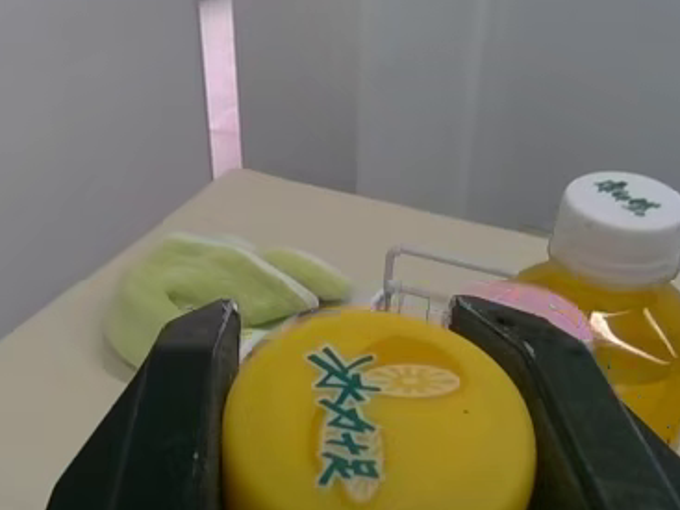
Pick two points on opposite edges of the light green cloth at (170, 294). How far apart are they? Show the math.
Physical size ≈ 14.1 cm
Endpoints: (106, 314), (269, 264)
Apparent size = sqrt((269 - 106)^2 + (314 - 264)^2) = 170 px
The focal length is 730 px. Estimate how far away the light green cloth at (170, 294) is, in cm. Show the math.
Distance from the camera = focal length * physical size / apparent size = 730 * 14.1 / 170 = 60.5 cm
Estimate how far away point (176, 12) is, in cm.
93.8
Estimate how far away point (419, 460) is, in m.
0.066
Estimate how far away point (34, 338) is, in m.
0.611
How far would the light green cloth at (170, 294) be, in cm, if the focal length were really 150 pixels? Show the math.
Distance from the camera = focal length * physical size / apparent size = 150 * 14.1 / 170 = 12.4 cm
